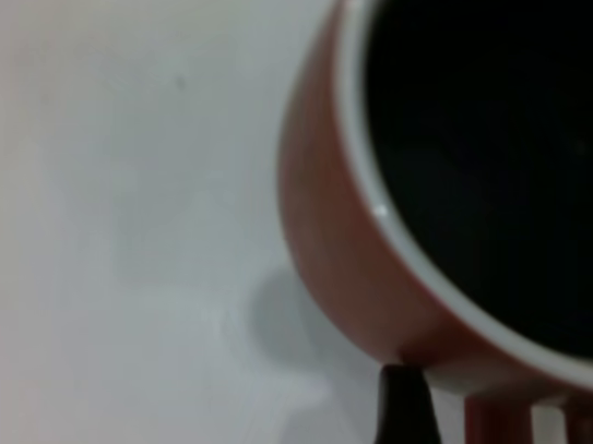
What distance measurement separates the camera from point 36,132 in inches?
7.32

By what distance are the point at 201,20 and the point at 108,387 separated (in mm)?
107

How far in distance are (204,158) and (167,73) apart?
0.088ft

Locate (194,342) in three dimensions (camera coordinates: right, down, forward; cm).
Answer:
(-2.8, 3.3, 18.3)

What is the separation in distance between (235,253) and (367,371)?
0.163ft

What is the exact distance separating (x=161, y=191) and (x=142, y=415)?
61 millimetres

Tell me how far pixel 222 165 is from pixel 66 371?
0.070 meters

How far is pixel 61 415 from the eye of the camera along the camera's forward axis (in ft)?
0.583

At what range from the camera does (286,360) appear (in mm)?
185

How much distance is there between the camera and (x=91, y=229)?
18.4 centimetres

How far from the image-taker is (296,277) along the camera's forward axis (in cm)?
18.8

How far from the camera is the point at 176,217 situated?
187 millimetres

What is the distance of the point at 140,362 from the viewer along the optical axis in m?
0.181

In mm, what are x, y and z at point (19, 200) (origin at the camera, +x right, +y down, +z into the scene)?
(-76, -6, 183)

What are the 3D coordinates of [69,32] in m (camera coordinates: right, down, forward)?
(-0.064, -0.054, 0.190)

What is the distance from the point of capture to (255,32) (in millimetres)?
195

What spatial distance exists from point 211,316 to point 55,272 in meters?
0.044

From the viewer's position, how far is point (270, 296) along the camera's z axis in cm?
18.6
